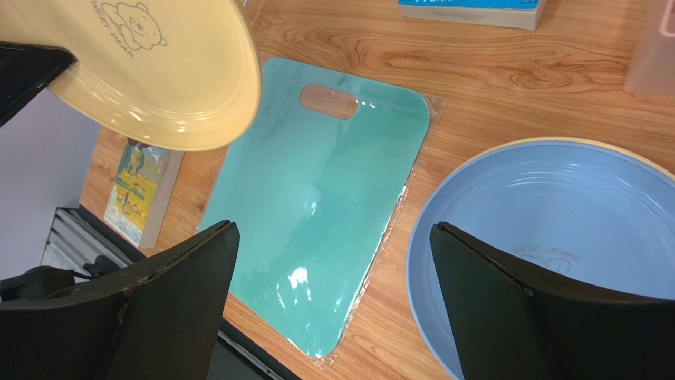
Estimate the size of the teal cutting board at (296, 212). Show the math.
True span ≈ 30.2 cm
Opposite edges: (255, 312), (354, 76)
Span in the image = √((354 − 255)² + (312 − 76)²) = 256 px
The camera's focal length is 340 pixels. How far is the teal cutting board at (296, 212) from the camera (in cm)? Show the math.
Distance from the camera = focal length × true span ÷ span in the image = 340 × 30.2 ÷ 256 = 40.1 cm
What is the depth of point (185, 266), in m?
0.100
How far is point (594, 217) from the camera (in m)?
0.249
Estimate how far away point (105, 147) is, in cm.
63.4
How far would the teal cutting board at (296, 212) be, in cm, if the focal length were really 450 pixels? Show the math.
Distance from the camera = focal length × true span ÷ span in the image = 450 × 30.2 ÷ 256 = 53.1 cm
